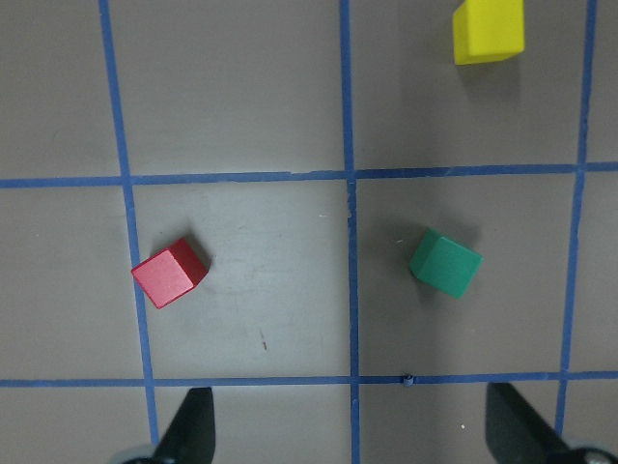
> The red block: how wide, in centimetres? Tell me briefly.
The true width of the red block is 6.5 centimeters.
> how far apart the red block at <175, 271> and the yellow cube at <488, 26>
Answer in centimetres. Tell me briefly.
distance from the red block at <175, 271> to the yellow cube at <488, 26> is roughly 36.9 centimeters
